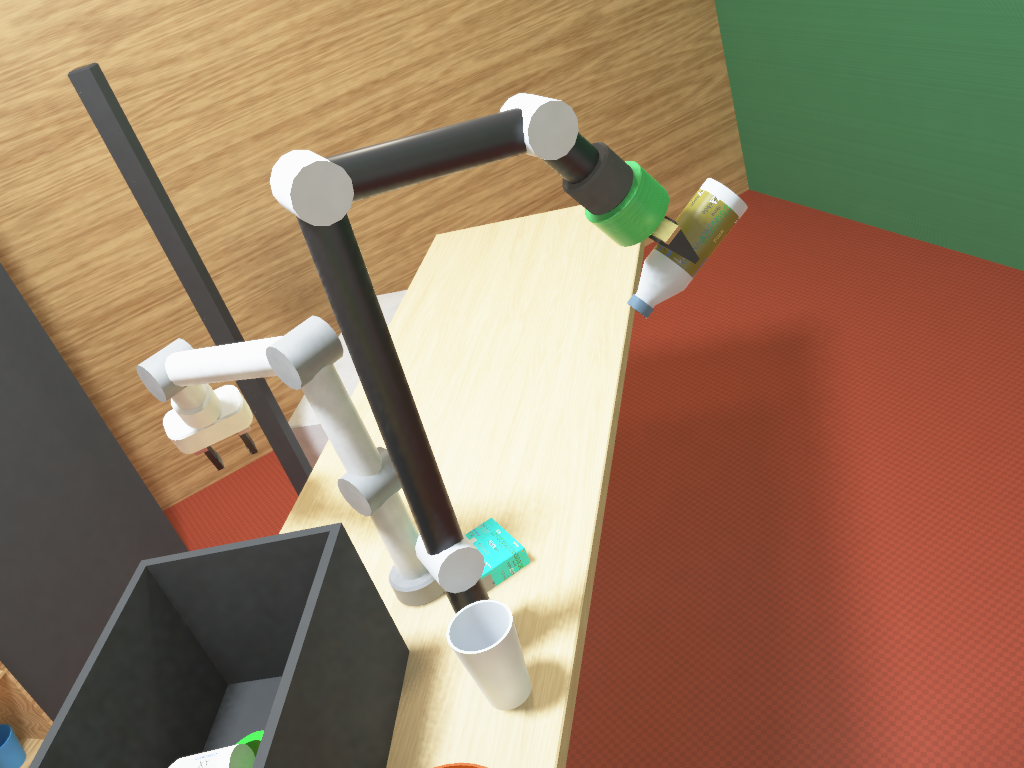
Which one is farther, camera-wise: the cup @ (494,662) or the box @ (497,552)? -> The box.
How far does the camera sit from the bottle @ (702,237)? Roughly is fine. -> Approximately 1.1 m.
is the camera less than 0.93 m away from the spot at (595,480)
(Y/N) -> N.
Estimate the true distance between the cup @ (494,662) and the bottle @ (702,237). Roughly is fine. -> Approximately 0.5 m.
